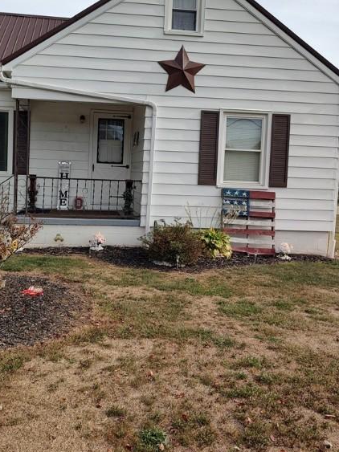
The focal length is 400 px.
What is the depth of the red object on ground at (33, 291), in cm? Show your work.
Endpoints: (21, 291), (43, 291)
Real size ≈ 26.6 cm
Size in the image = 43 - 21 = 22 px
Depth = focal length * real size / size in the image = 400 * 26.6 / 22 = 483.6 cm
